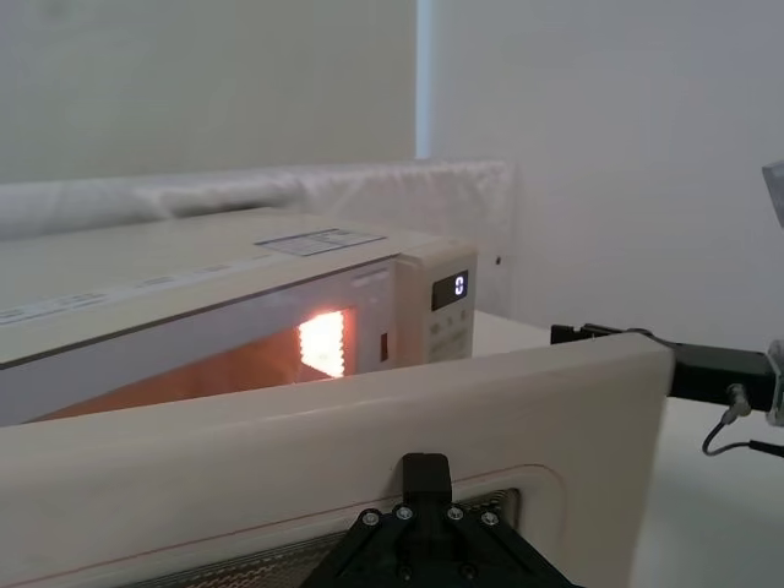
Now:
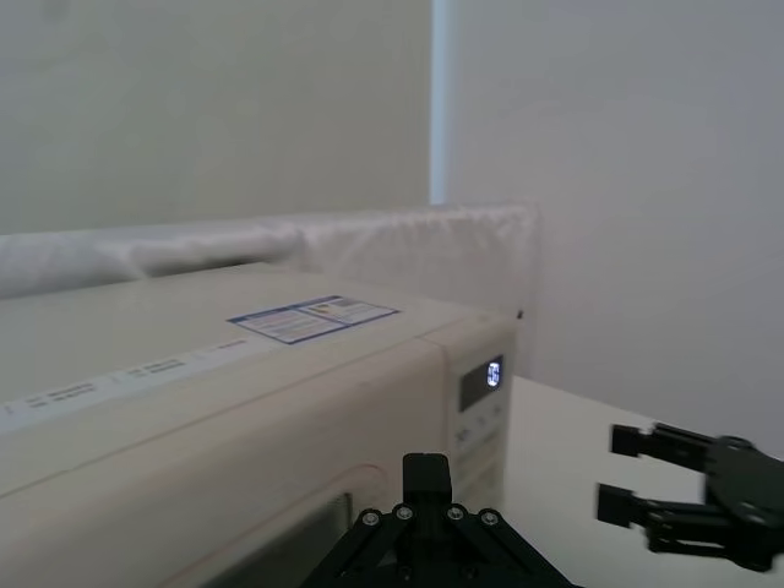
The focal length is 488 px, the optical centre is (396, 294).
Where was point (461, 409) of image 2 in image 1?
[433, 308]
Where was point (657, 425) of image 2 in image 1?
[585, 324]
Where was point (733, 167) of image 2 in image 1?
[687, 122]
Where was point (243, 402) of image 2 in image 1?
[278, 285]
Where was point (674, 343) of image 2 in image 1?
[633, 283]
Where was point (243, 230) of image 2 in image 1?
[251, 179]
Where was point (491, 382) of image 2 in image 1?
[458, 292]
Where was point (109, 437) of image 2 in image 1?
[195, 300]
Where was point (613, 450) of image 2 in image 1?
[551, 342]
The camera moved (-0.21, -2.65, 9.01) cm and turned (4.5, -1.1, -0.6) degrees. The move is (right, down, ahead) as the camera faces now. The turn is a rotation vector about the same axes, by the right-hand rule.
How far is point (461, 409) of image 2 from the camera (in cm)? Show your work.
In image 1: (433, 308)
Lens distortion: small
Corrected for the turn = (433, 308) rotated by (-4.5, 1.1, 0.6) degrees = (442, 347)
Disparity in y = 347 - 409 = -62 px
Pixels from centre = 347 - 294 = 53 px
Depth = (focal length × move down - pixels from centre × move ahead) / disparity = (488 × (-2.65) - 53 × 9.01) / (-62) = (-1293.2 - 477.53) / (-62) = -1770.73 / (-62) = 28.6 cm
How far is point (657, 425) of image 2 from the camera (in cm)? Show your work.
In image 1: (585, 324)
Lens distortion: small
Corrected for the turn = (585, 324) rotated by (-4.5, 1.1, 0.6) degrees = (597, 365)
Disparity in x = 597 - 657 = -60 px
Pixels from centre = 597 - 396 = 201 px
Depth = (focal length × move right - pixels from centre × move ahead) / disparity = (488 × (-0.21) - 201 × 9.01) / (-60) = (-102.48 - 1811.01) / (-60) = -1913.49 / (-60) = 31.9 cm
